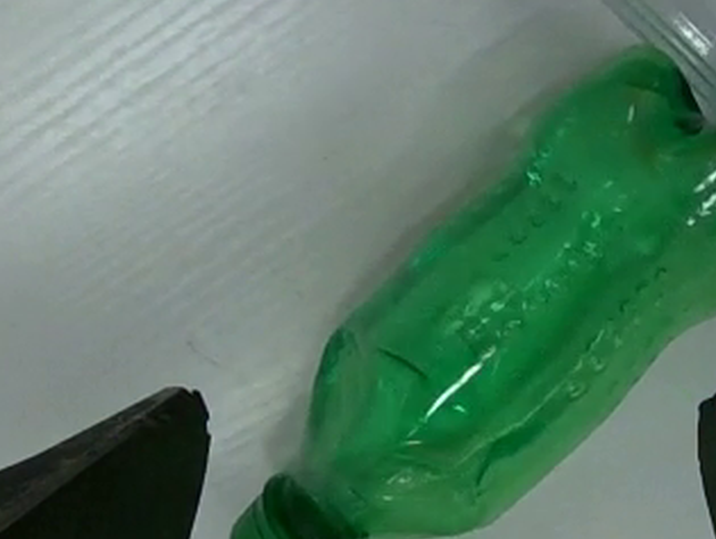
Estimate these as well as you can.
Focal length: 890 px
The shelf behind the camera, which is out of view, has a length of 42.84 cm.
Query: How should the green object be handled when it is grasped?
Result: Gently, as its thin walls crush easily
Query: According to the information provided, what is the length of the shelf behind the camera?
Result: The shelf behind the camera is 42.84 cm long.
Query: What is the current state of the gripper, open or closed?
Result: Open
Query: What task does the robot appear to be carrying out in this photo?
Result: Picking up a plastic bottle
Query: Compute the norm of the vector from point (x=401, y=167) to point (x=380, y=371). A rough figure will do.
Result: 5 cm
